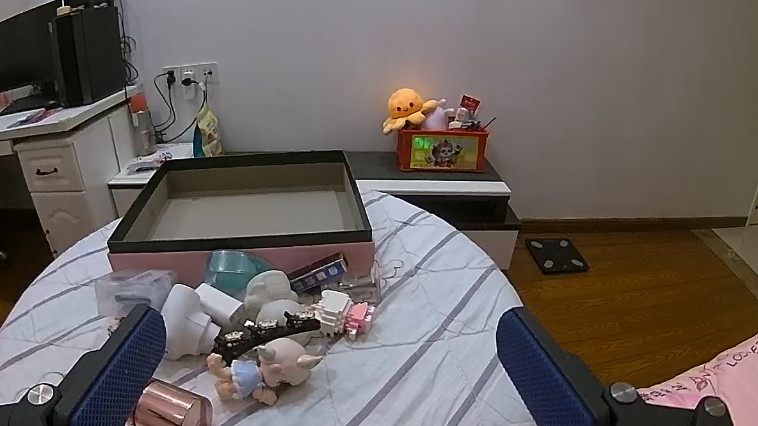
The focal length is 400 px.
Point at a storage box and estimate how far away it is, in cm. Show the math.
Position in the image: (445, 151)
Edges: (442, 170), (443, 131)
Size in the image = √((443 - 442)² + (170 - 131)²) = 39 px
True size ≈ 14.5 cm
Distance = focal length × true size / size in the image = 400 × 14.5 / 39 = 148.7 cm
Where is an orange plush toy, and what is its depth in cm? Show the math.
Position in the image: (406, 107)
Edges: (388, 113), (435, 99)
Size in the image = √((435 - 388)² + (113 - 99)²) = 49 px
True size ≈ 18.3 cm
Distance = focal length × true size / size in the image = 400 × 18.3 / 49 = 149.4 cm
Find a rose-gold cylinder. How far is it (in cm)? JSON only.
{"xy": [175, 416], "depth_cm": 21.7}
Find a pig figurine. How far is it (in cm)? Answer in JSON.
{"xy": [285, 362], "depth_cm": 27.4}
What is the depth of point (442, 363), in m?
0.297
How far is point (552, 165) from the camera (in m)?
1.614
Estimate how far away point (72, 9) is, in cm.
110.9
